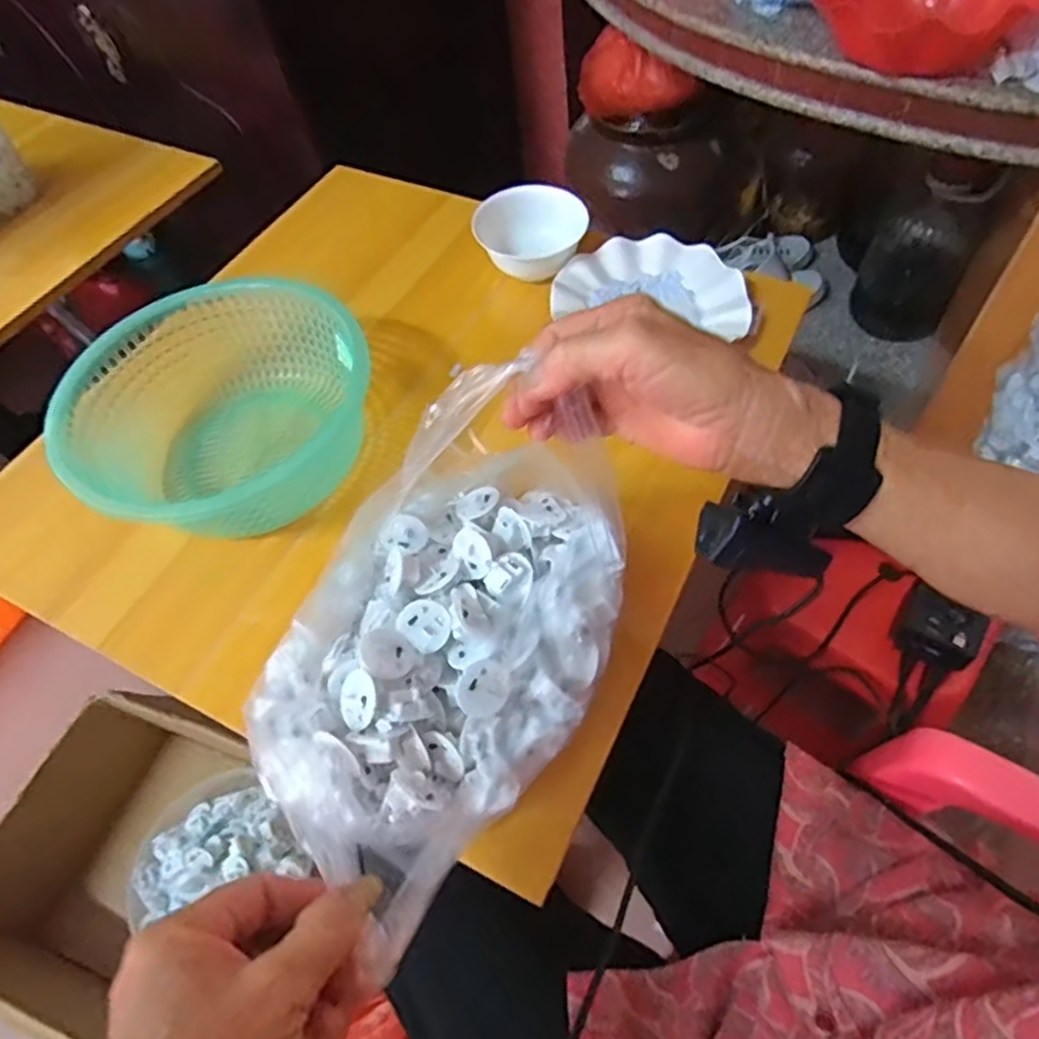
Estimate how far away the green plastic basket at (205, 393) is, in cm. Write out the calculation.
Edges: (46, 408), (364, 408)
Actual size ≈ 26.5 cm
Apparent size = 364 - 46 = 318 px
Focal length ≈ 670 px
Depth = focal length · actual size / apparent size = 670 · 26.5 / 318 = 55.8 cm
